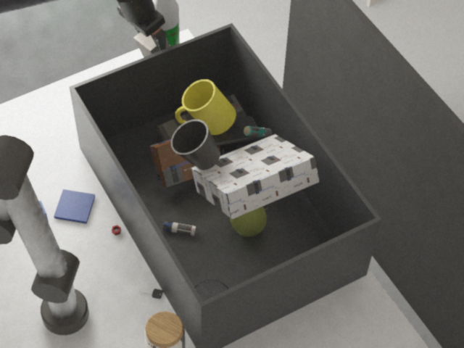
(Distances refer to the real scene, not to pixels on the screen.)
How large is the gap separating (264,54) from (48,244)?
170.3 centimetres

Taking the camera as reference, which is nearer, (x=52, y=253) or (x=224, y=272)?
(x=52, y=253)

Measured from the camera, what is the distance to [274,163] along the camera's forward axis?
200.8 centimetres

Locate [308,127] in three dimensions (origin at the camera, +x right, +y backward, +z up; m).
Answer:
(0.159, -2.042, 0.096)

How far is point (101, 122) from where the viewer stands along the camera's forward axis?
2.227 metres

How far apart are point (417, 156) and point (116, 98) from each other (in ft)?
2.459

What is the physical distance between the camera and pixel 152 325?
184.9 cm

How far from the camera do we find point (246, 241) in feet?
6.994

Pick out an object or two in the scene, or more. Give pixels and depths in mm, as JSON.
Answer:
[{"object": "battery", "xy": [257, 132], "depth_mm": 2129}, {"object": "key", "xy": [154, 293], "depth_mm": 2054}]

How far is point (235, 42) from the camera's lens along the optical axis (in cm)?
221.5

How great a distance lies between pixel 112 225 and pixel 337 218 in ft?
1.618

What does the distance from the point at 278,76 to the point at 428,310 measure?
989 mm

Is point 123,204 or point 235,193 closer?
point 235,193

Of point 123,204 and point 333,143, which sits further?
point 333,143

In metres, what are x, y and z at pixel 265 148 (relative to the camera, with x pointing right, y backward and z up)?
(0.072, -2.083, 0.055)

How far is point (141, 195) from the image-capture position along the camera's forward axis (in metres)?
2.197

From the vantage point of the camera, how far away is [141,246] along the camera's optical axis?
2.074 metres

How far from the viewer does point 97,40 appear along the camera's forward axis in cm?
263.7
